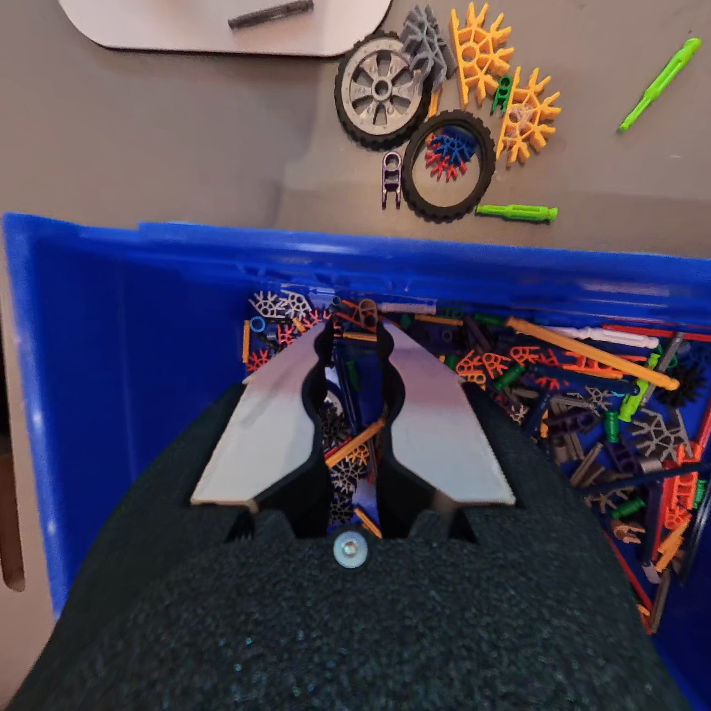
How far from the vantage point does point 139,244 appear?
0.081 metres

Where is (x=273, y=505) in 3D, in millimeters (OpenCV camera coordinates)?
(-17, 32, 64)

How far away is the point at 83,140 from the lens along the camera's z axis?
168 mm

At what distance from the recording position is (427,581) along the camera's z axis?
4.7cm

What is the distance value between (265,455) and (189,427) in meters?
0.025

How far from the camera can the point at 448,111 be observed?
0.477 ft

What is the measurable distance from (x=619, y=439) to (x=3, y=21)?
0.394 meters

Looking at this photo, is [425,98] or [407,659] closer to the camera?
[407,659]

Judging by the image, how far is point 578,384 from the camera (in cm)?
15.9

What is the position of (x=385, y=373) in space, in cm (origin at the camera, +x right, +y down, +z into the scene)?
(1.0, 0.6, 10.4)

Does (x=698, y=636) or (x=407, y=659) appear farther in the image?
(x=698, y=636)

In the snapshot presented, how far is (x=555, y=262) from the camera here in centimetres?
6.3

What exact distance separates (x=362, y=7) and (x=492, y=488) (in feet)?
0.665

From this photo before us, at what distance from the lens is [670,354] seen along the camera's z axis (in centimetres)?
14.5

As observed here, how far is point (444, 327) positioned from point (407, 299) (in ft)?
0.090

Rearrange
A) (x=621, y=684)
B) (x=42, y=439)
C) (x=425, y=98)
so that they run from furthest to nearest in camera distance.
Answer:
(x=425, y=98), (x=42, y=439), (x=621, y=684)

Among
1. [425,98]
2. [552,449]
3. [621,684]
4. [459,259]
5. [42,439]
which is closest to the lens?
[621,684]

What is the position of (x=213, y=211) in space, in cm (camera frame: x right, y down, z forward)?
(-7.9, -8.0, 16.8)

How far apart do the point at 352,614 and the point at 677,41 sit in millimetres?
239

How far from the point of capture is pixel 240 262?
9.3cm

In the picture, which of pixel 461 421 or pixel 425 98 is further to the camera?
pixel 425 98

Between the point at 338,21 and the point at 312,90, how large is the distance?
0.093ft

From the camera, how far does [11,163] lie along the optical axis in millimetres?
176
